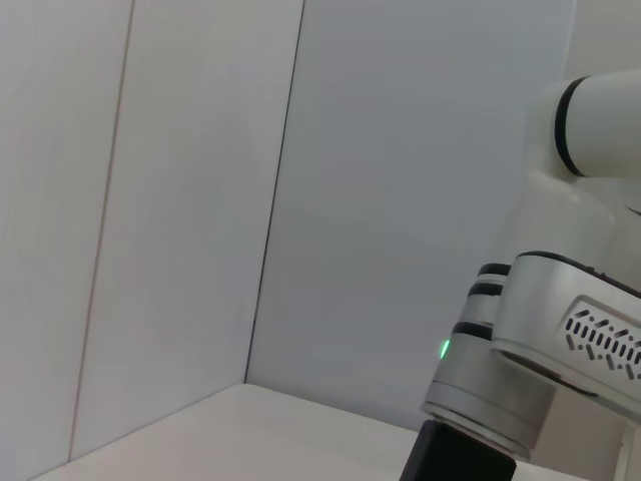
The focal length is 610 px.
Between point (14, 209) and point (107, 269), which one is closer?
point (14, 209)

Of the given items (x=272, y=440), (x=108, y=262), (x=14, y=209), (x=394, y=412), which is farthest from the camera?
(x=394, y=412)

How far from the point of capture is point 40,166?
50.1 cm

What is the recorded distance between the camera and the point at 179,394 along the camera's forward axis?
2.548 ft

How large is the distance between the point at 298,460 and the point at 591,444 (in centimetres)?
128.6

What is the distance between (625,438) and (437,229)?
1162 millimetres

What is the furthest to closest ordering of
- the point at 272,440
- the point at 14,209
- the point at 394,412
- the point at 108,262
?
the point at 394,412 → the point at 272,440 → the point at 108,262 → the point at 14,209

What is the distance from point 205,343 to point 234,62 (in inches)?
14.43

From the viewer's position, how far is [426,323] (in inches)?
34.73

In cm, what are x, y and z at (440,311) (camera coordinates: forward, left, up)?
(87.7, -18.1, -9.7)

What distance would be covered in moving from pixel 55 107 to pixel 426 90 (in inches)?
21.41

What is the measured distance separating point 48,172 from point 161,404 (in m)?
0.344

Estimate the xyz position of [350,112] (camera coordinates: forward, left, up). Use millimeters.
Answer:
(914, -54, 196)

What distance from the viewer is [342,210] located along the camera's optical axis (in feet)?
3.007

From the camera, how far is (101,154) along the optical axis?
1.858ft

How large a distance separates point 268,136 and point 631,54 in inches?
52.65

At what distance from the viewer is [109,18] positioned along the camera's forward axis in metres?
0.548

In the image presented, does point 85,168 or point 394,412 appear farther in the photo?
point 394,412

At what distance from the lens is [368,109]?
2.977 feet

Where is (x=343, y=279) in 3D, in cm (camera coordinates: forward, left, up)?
(91.6, -4.4, -5.4)

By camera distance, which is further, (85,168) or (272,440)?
(272,440)

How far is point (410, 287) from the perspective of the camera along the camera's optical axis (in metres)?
0.889

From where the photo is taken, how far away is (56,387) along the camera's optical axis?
0.563 metres
